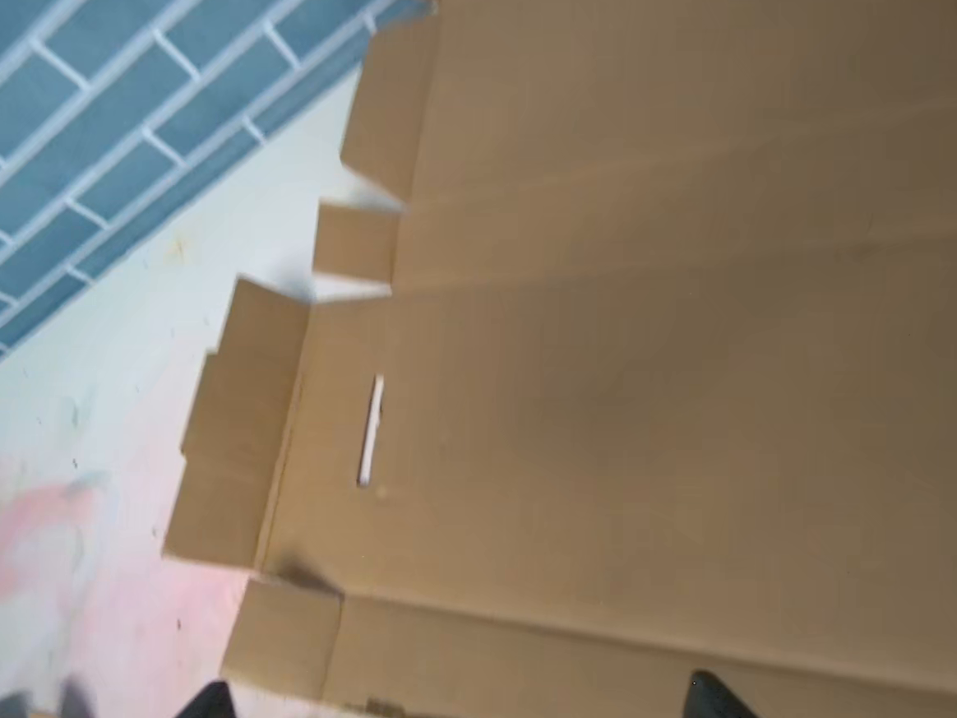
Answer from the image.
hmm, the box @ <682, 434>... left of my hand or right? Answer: right
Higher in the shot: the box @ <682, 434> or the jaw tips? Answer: the box @ <682, 434>
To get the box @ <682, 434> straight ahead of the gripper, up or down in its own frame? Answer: down
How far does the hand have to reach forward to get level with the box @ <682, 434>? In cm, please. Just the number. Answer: 14.2
